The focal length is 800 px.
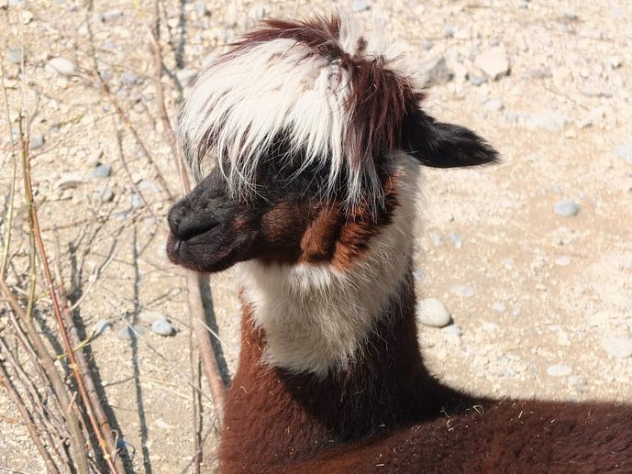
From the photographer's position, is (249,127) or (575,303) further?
(575,303)

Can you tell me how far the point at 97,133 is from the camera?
6179 millimetres

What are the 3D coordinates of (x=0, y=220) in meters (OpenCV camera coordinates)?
(-2.15, -0.11, 5.42)

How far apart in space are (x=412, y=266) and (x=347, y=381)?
552 millimetres

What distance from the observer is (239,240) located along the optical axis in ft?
9.62

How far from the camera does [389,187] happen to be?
3.00 metres

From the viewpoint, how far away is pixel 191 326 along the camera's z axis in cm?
510

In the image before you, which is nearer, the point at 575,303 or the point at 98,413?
the point at 98,413

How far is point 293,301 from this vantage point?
3172 millimetres

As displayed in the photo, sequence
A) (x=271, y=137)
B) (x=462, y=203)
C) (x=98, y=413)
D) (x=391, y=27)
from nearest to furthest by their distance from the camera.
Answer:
(x=271, y=137) → (x=98, y=413) → (x=462, y=203) → (x=391, y=27)

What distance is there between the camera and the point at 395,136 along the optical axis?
9.88ft

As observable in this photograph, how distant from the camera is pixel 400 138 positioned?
3020 mm

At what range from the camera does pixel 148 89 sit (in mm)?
6551

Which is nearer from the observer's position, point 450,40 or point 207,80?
point 207,80

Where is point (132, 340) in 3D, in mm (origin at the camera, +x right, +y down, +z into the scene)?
(-1146, 648, 4973)

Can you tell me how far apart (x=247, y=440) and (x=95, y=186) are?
9.95 feet

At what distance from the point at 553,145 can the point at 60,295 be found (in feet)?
13.6

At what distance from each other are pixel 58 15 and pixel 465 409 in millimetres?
5352

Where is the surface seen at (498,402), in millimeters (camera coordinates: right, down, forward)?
(768, 699, 3356)

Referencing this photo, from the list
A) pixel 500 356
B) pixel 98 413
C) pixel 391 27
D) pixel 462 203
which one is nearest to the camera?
pixel 98 413

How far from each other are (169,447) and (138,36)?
392cm

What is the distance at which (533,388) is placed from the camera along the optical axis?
4953 millimetres

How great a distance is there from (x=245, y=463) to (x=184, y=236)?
1.05m
